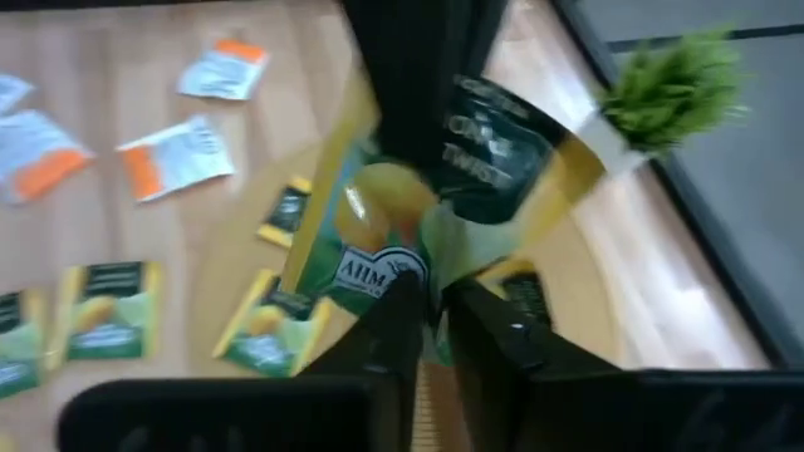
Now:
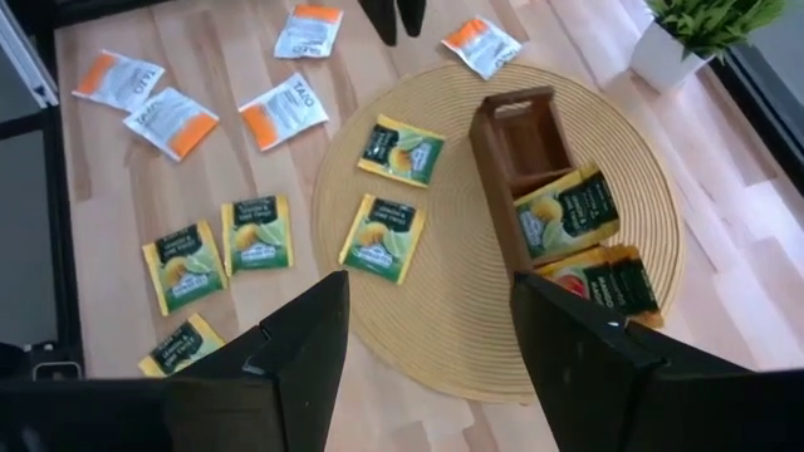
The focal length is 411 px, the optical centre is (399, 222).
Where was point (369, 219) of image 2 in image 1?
[263, 301]
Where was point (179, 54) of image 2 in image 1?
[56, 72]
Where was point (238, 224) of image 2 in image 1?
[84, 295]
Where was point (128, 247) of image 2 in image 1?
out of view
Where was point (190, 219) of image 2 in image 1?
[17, 283]
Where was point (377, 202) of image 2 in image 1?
[275, 281]
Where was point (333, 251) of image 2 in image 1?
[209, 341]
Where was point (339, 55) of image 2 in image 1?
[259, 101]
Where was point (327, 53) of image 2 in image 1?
[242, 96]
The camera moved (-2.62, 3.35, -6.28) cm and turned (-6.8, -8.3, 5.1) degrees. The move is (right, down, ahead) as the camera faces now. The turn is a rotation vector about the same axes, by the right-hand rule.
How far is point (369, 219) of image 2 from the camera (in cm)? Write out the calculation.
Same point in image 1: (263, 301)
Lens distortion: small
Without the rotation = (263, 301) rotated by (6.8, 8.3, -5.1) degrees = (333, 258)
Parallax in y = 258 - 219 = 39 px
Pixels from centre = 258 - 222 = 36 px
Depth = (focal length * move down - pixels from centre * move ahead) / parallax = (411 * 3.35 - 36 * (-6.28)) / 39 = (1376.85 - (-226.08)) / 39 = 1602.93 / 39 = 41.1 cm
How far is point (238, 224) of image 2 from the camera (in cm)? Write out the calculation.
Same point in image 1: (84, 295)
Lens distortion: small
Without the rotation = (84, 295) rotated by (6.8, 8.3, -5.1) degrees = (178, 263)
Parallax in x = 178 - 238 = -60 px
Pixels from centre = 178 - 399 = -221 px
Depth = (focal length * move right - pixels from centre * move ahead) / parallax = (411 * (-2.62) - (-221) * (-6.28)) / (-60) = (-1076.82 - 1387.88) / (-60) = -2464.7 / (-60) = 41.1 cm
